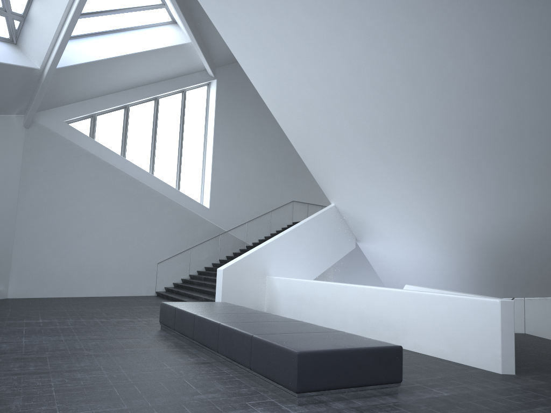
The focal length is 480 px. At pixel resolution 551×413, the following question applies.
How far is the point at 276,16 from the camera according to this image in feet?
34.6

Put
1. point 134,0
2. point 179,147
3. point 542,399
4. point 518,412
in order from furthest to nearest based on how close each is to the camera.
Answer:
1. point 179,147
2. point 134,0
3. point 542,399
4. point 518,412

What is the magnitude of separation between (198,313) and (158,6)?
12905 millimetres

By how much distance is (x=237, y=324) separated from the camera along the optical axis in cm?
713

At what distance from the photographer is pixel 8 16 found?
13079mm

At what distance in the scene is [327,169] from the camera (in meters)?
15.4

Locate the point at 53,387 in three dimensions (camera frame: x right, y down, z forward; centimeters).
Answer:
(-250, 204, 537)

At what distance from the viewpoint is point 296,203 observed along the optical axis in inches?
969

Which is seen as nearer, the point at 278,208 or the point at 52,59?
the point at 52,59

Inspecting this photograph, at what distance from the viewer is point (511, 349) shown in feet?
23.5

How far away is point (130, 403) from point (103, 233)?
13476 millimetres

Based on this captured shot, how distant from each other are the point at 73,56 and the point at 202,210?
7.92m

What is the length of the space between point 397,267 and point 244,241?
737 cm

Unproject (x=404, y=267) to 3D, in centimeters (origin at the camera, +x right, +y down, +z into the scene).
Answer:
(466, 220, 1720)

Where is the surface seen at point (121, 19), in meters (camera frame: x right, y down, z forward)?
(-5.34, -6.47, 16.52)

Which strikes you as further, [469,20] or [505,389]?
[469,20]

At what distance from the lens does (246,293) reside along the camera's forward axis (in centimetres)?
1356

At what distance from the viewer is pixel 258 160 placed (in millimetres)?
22941

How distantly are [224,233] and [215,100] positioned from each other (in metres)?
5.96

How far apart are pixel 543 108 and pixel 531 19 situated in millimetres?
1528

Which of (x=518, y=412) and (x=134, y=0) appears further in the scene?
(x=134, y=0)

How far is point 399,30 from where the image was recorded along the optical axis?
8.04 meters

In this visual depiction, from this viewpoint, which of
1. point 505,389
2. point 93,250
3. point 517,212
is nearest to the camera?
point 505,389
